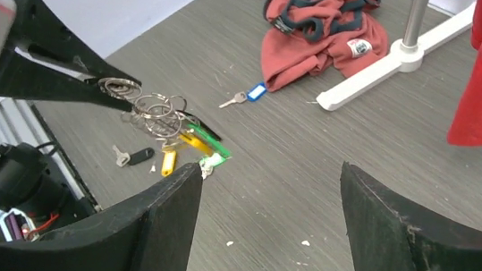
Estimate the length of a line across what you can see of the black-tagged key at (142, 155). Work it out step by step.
Real size ≈ 4.9 cm
Edges: (127, 162), (154, 150)
Size in the image = √((154 − 127)² + (162 − 150)²) = 30 px
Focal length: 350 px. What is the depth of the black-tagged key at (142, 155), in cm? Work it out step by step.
Depth = focal length × real size ÷ size in the image = 350 × 4.9 ÷ 30 = 57.2 cm
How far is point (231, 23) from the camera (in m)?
0.76
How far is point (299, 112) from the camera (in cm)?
60.1
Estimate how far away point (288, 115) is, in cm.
60.0
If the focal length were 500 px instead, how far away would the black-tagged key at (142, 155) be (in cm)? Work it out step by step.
Depth = focal length × real size ÷ size in the image = 500 × 4.9 ÷ 30 = 81.7 cm
